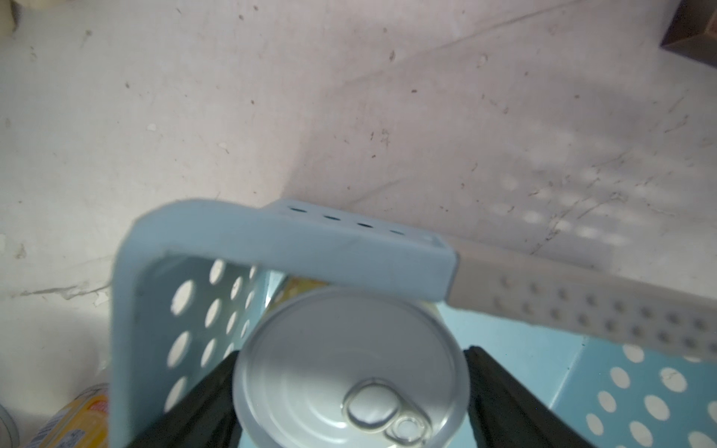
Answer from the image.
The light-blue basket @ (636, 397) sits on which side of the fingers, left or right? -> Right
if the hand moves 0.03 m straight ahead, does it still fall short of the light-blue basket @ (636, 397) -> No
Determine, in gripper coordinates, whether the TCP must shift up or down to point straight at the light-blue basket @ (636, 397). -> Down
